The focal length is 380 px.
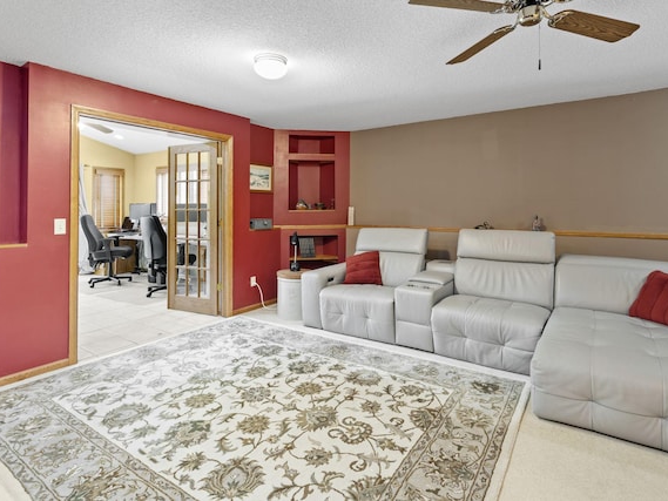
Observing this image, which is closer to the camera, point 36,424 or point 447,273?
point 36,424

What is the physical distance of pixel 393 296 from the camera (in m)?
3.45

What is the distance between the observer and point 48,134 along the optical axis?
9.08 ft

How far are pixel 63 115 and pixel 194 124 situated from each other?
1.19 m

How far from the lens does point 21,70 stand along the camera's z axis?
279cm

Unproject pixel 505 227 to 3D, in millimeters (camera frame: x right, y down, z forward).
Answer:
(1872, -257, 4164)

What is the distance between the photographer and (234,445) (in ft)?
6.31

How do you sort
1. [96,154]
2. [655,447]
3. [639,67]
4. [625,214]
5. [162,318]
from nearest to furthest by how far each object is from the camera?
[655,447], [639,67], [625,214], [162,318], [96,154]

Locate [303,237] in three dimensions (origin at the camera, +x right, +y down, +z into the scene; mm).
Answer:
(-424, -178, 5155)

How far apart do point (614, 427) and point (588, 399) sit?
0.17m

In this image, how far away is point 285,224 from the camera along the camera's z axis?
198 inches

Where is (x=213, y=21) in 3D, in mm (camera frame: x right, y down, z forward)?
(-711, -1342, 2186)

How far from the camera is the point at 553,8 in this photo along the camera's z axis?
2.14 meters

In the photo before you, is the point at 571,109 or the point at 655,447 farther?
the point at 571,109

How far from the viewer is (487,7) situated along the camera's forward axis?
174 centimetres

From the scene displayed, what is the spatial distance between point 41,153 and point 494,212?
4230mm

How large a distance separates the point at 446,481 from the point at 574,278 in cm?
221

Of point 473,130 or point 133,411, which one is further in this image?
point 473,130

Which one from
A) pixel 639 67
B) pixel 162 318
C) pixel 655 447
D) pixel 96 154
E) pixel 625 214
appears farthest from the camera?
pixel 96 154

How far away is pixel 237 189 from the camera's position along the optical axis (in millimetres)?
4294

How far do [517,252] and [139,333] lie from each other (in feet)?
12.1

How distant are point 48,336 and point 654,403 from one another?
3.89 meters

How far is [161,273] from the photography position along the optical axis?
18.9 ft
